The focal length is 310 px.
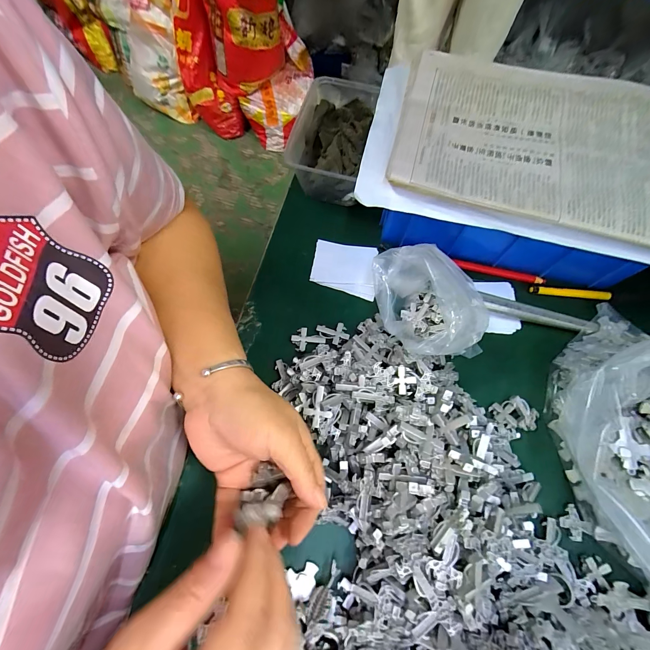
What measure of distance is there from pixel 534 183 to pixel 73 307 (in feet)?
1.188

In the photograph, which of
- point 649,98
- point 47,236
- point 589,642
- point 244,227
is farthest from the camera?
point 244,227

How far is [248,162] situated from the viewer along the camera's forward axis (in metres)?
1.532

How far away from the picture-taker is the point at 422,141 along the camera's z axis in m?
0.296

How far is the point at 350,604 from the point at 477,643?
3.53 inches

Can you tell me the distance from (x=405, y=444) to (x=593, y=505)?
18.5cm

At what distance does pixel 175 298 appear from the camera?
0.247 meters

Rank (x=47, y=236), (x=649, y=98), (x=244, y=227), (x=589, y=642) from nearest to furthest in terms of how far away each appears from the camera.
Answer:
(x=47, y=236)
(x=589, y=642)
(x=649, y=98)
(x=244, y=227)

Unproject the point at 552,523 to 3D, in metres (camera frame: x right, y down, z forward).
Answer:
(0.193, 0.169, 0.264)

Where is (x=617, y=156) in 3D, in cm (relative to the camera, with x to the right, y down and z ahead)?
(27.1, -15.6, 28.8)

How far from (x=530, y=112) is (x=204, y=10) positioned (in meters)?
1.740

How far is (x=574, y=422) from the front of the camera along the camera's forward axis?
0.245m

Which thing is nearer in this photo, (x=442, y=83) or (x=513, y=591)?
(x=513, y=591)

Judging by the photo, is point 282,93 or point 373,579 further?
point 282,93

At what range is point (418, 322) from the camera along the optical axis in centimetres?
30.6

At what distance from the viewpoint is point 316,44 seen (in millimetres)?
1719

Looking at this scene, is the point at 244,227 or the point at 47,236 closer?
the point at 47,236

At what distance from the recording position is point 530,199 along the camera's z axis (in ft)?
0.897

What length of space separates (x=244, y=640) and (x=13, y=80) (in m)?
0.264

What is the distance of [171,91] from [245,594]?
6.768 feet

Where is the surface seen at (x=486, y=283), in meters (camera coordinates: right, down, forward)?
(0.185, -0.048, 0.356)

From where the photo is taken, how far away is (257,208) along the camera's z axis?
1344 millimetres

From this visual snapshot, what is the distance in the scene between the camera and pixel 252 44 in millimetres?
1362
